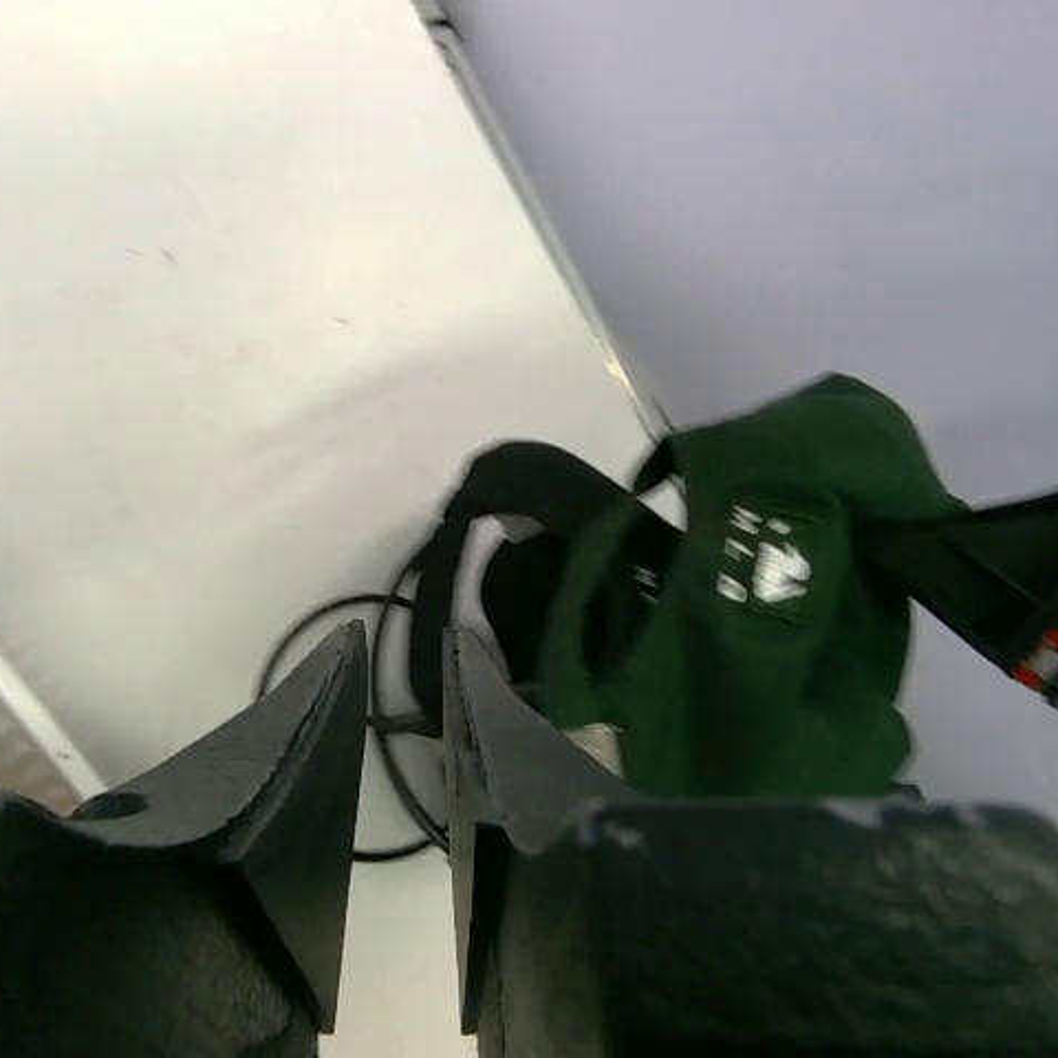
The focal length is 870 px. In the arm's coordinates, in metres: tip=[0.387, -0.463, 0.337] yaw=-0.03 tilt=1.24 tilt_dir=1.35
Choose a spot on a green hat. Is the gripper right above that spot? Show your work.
Green hat: at (754, 682)
Going straight down, the gripper lands at: (118, 743)
Gap right in the picture ≈ 0.132 m
Gap up in the picture ≈ 0.008 m
Picture right, in the arm's axes = (cos(yaw), sin(yaw)) = (cos(-0.03), sin(-0.03)) = (1.000, -0.030)
Picture up, in the arm's axes = (-sin(yaw), cos(yaw)) = (0.030, 1.000)
Move = gap right * picture right + gap up * picture up = 0.132 * (1.000, -0.030) + 0.008 * (0.030, 1.000) = (0.132, 0.004) m
Goal = tip + move = (0.387, -0.463) + (0.132, 0.004) = (0.519, -0.459) m
Distance to move = sqrt(0.132^2 + 0.004^2) = 0.132 m
Lined up (within 0.02 m)? 0.132 >= 0.02, so no
